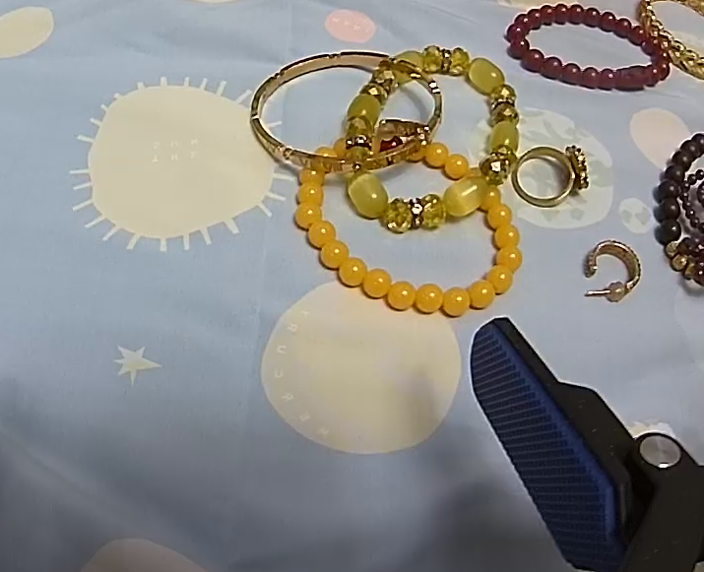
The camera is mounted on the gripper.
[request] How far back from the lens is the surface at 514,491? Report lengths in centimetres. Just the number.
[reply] 14.1
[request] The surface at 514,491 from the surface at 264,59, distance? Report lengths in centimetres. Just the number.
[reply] 16.2
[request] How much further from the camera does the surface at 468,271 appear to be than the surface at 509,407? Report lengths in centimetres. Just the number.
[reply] 6.2
